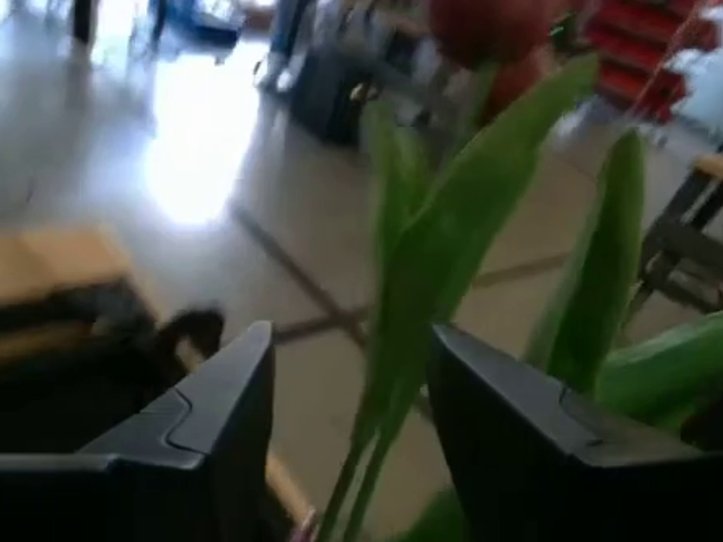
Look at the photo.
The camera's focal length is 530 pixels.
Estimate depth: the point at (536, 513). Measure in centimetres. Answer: Roughly 6.9cm from the viewpoint.
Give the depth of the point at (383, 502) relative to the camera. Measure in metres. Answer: Close to 1.358m.
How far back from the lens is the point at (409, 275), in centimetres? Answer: 13.3cm or so.
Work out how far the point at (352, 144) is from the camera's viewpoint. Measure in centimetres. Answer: Roughly 342.2cm from the viewpoint.
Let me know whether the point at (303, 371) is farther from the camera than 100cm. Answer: yes
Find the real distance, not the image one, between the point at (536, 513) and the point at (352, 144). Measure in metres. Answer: Close to 3.462m.
